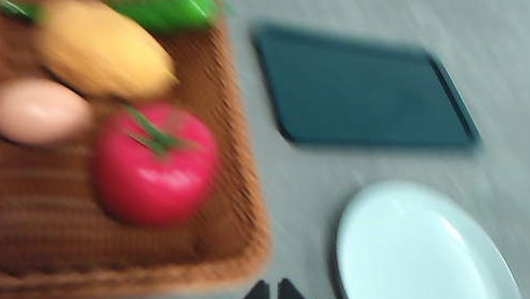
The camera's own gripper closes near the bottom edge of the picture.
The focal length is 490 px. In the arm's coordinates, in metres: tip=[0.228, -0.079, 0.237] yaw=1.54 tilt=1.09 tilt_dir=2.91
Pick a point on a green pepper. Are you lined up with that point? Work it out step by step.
Green pepper: at (170, 7)
Spot straight below the gripper: below the image
Offset right in the image ≈ -0.041 m
Offset up in the image ≈ 0.300 m
Image right, in the arm's axes = (cos(yaw), sin(yaw)) = (cos(1.54), sin(1.54)) = (0.031, 1.000)
Image up, in the arm's axes = (-sin(yaw), cos(yaw)) = (-1.000, 0.031)
Move = offset right × image right + offset up × image up = -0.041 × (0.031, 1.000) + 0.300 × (-1.000, 0.031) = (-0.301, -0.032) m
Goal = tip + move = (0.228, -0.079) + (-0.301, -0.032) = (-0.073, -0.111) m
Length of the move = √((-0.301)² + (-0.032)²) = 0.303 m
Lined up (within 0.02 m)? 0.303 ≥ 0.02, so no
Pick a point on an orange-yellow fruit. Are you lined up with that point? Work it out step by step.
Orange-yellow fruit: at (105, 48)
Spot straight below the gripper: below the image
Offset right in the image ≈ -0.076 m
Offset up in the image ≈ 0.232 m
Image right, in the arm's axes = (cos(yaw), sin(yaw)) = (cos(1.54), sin(1.54)) = (0.031, 1.000)
Image up, in the arm's axes = (-sin(yaw), cos(yaw)) = (-1.000, 0.031)
Move = offset right × image right + offset up × image up = -0.076 × (0.031, 1.000) + 0.232 × (-1.000, 0.031) = (-0.234, -0.069) m
Goal = tip + move = (0.228, -0.079) + (-0.234, -0.069) = (-0.006, -0.148) m
Length of the move = √((-0.234)² + (-0.069)²) = 0.244 m
Lined up (within 0.02 m)? 0.244 ≥ 0.02, so no
